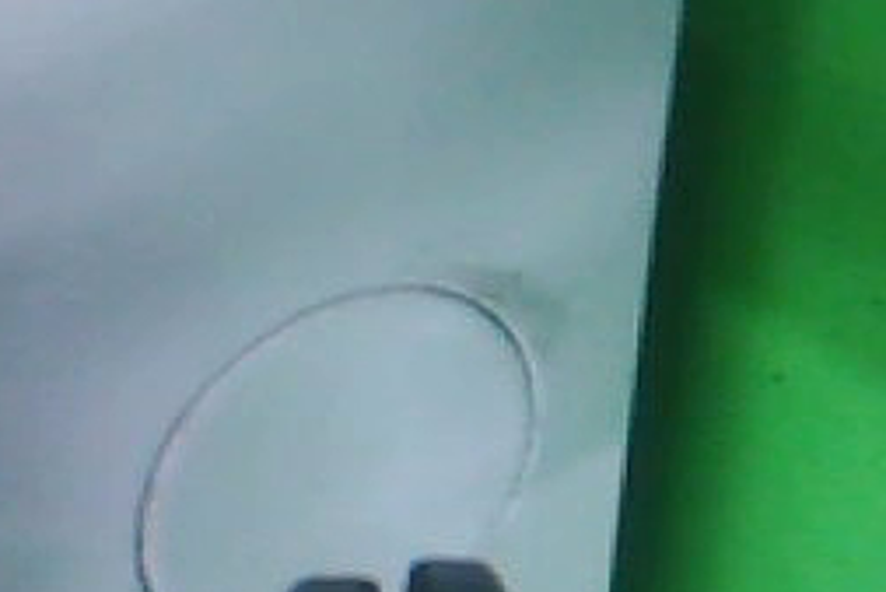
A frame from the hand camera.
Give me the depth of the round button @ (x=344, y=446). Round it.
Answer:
13 cm
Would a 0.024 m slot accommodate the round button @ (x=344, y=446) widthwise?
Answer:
no
